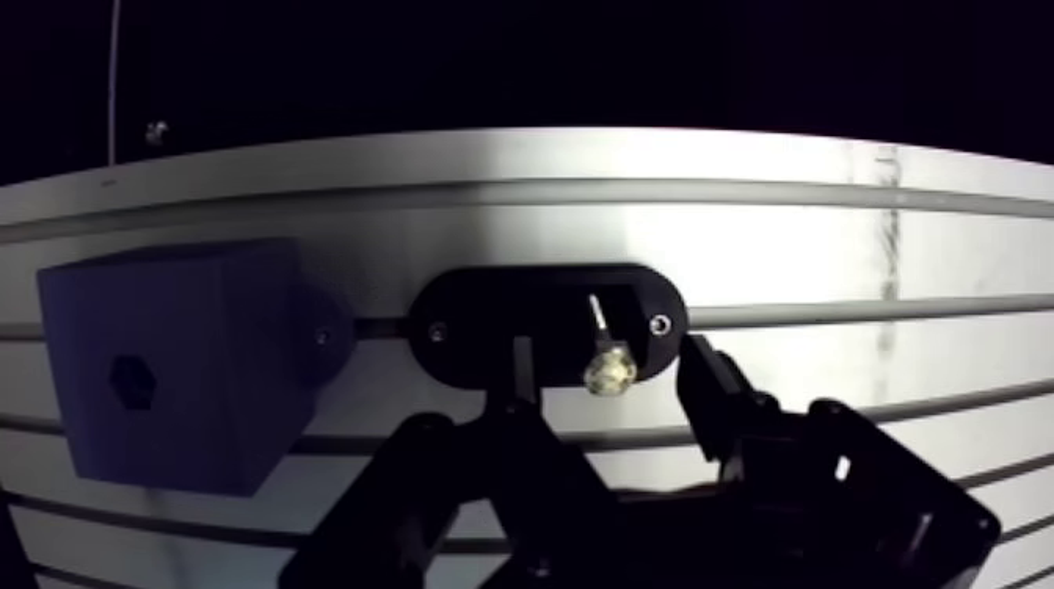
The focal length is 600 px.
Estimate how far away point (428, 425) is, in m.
0.127
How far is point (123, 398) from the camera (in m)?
0.162
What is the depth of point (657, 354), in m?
0.220
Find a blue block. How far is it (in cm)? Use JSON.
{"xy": [188, 368], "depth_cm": 16.0}
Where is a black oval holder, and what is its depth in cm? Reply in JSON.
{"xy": [469, 321], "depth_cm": 21.8}
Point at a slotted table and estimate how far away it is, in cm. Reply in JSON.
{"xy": [814, 235], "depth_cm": 22.2}
